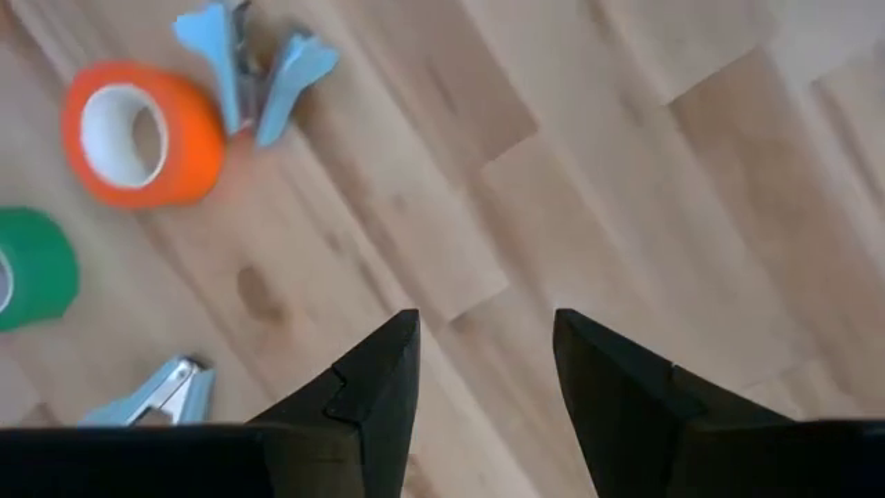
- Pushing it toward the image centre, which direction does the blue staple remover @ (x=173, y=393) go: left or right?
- right
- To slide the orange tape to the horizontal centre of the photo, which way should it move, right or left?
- right
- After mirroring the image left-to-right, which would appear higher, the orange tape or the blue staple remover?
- the orange tape
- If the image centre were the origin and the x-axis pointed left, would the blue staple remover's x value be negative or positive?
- positive
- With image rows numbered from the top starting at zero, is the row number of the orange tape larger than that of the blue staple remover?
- no
